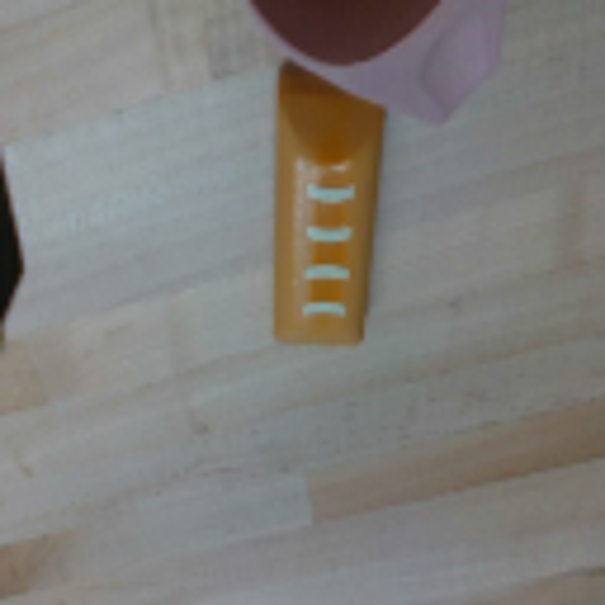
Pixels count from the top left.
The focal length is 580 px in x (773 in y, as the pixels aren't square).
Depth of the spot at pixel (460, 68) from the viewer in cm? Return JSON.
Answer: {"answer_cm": 17.0}
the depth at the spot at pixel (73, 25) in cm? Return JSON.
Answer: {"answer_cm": 24.1}
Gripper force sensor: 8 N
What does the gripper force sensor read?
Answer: The gripper force sensor reads 8 N.
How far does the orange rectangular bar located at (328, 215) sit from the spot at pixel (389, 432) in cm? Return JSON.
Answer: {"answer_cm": 12.0}
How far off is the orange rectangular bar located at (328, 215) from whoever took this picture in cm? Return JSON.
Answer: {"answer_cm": 25.4}
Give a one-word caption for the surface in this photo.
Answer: Wood
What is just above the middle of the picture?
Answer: An orange bar with pale stripes
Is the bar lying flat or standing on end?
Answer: Lying flat
